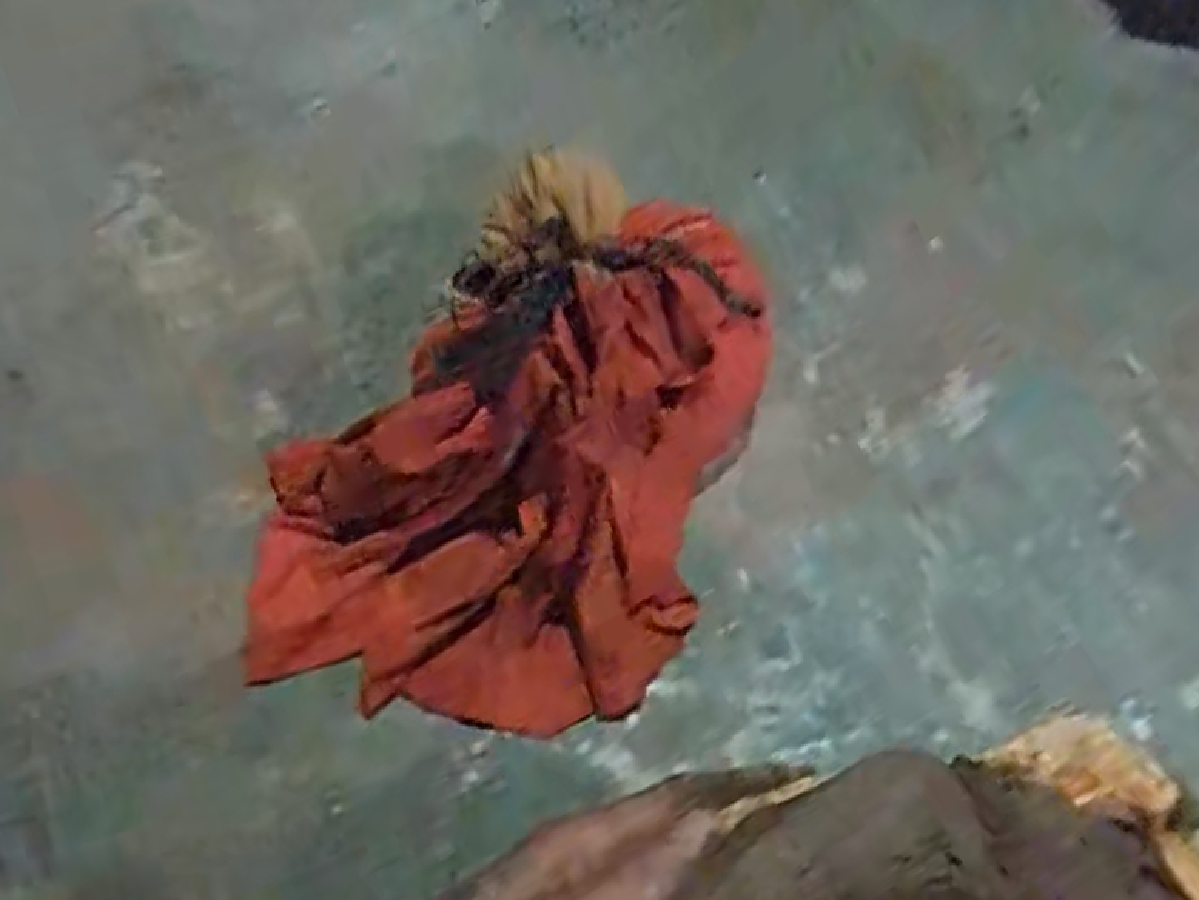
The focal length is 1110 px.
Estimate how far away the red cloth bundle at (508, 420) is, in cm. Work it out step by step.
Edges: (592, 156), (432, 711)
True size ~ 26.5 cm
Apparent size = sqrt((592 - 432)**2 + (711 - 156)**2) = 578 px
Depth = focal length * true size / apparent size = 1110 * 26.5 / 578 = 50.9 cm
